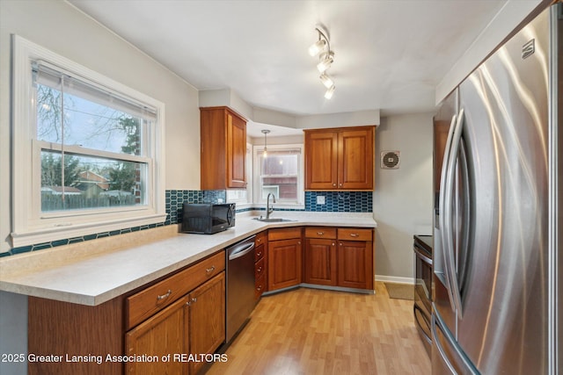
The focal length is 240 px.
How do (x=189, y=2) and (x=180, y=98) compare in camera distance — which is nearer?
(x=189, y=2)

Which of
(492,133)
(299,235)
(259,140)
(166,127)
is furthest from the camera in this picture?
(259,140)

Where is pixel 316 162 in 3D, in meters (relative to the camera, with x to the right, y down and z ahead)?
(0.51, -0.37, 3.56)

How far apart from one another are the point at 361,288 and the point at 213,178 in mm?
2290

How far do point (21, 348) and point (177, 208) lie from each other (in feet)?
4.42

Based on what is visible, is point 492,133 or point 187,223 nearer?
point 492,133

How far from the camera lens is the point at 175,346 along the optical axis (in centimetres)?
141

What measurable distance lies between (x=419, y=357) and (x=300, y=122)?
297 cm

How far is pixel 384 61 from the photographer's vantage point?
6.77ft

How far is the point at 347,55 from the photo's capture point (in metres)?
1.97

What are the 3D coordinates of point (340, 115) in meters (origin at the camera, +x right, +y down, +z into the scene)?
(0.84, -1.02, 3.46)

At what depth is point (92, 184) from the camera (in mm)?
1662

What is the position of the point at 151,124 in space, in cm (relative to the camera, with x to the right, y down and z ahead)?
(-113, -55, 212)

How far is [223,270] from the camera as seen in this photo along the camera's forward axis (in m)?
1.98

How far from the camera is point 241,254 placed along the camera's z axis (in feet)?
7.33

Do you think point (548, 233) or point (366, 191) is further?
point (366, 191)

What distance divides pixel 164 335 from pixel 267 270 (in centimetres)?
176

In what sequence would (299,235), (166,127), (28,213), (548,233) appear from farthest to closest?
1. (299,235)
2. (166,127)
3. (28,213)
4. (548,233)

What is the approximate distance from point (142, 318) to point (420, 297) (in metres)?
2.15

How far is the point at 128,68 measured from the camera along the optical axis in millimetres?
1839

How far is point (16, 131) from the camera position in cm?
120

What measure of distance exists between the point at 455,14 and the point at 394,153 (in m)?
2.24

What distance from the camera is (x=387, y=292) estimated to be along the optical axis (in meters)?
3.22
